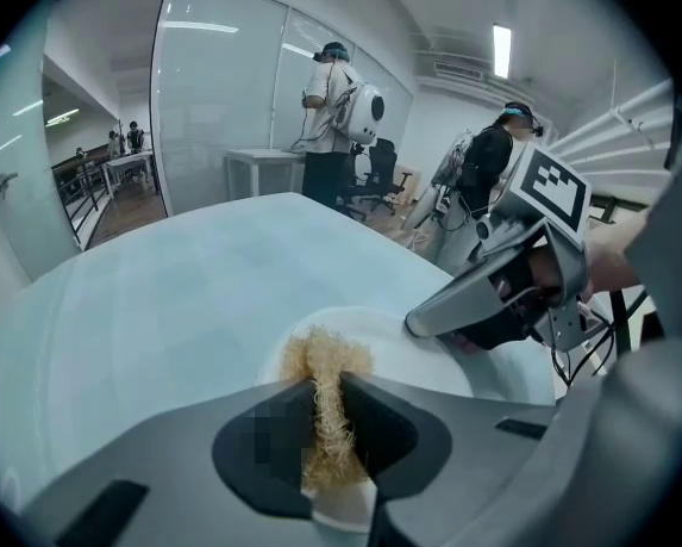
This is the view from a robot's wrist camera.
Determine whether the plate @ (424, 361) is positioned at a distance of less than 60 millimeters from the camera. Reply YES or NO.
NO
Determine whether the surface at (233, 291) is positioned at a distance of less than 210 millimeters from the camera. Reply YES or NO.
YES
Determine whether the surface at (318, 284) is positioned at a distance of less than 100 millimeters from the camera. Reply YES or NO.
NO
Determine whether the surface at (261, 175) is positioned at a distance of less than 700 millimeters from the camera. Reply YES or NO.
NO
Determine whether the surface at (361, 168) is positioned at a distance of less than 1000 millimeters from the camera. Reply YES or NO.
NO
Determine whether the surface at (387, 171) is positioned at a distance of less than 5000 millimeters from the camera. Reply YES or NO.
YES
